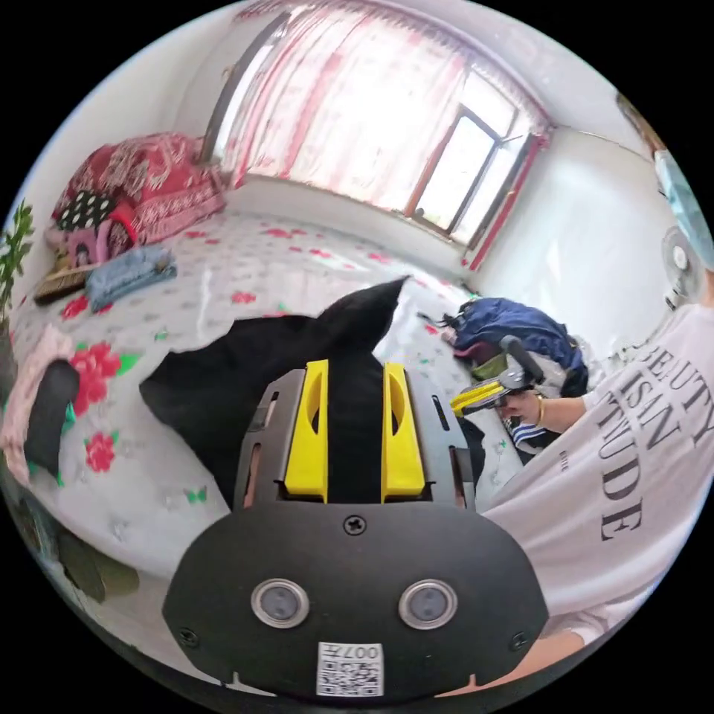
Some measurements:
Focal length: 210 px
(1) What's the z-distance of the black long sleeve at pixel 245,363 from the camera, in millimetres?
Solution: 384 millimetres
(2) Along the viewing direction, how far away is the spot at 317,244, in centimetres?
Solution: 119.7 centimetres
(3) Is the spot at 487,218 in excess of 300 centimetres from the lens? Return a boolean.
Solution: False
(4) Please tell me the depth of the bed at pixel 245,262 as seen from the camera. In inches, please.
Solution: 28.3 inches
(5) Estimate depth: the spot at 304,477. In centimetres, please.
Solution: 6.2 centimetres
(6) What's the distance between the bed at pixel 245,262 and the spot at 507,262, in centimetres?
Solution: 237.5 centimetres
